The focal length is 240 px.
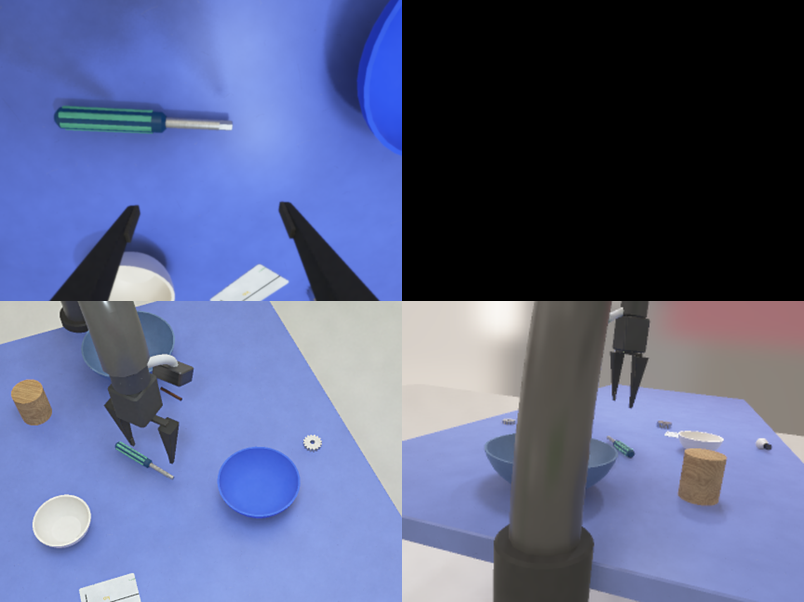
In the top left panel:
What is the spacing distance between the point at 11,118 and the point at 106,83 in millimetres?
79

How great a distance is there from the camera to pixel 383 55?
0.532 ft

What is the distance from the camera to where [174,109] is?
0.181 metres

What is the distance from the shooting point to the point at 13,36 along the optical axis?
0.518 feet

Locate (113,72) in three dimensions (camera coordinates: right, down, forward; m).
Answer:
(-0.061, -0.055, 0.169)

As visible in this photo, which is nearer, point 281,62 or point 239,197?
point 281,62

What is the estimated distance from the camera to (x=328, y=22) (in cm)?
15.6

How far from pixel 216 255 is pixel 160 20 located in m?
0.227

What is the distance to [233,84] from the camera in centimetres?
17.4

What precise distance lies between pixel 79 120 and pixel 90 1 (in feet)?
0.246

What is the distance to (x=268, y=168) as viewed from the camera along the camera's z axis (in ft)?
0.681

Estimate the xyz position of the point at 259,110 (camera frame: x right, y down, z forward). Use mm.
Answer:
(45, -31, 183)

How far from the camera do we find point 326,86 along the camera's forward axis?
0.175 meters

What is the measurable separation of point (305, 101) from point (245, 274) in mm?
204

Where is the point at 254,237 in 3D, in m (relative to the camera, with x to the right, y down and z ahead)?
(0.056, 0.091, 0.246)

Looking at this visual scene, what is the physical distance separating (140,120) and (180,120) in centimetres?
2.8

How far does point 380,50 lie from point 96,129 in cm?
20.7

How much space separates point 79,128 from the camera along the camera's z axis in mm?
173

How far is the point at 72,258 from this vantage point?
25.3 centimetres
